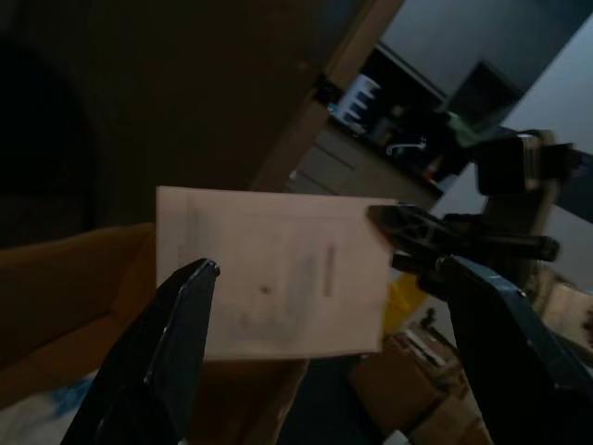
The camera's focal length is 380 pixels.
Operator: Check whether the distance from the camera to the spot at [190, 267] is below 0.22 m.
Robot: yes
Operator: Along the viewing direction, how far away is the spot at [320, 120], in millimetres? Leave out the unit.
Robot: 709
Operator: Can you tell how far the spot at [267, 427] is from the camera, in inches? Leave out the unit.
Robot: 12.1
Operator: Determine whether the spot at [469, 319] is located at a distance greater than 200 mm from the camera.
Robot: no
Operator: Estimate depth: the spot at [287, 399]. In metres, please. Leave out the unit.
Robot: 0.306
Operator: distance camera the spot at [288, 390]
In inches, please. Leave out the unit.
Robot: 13.3
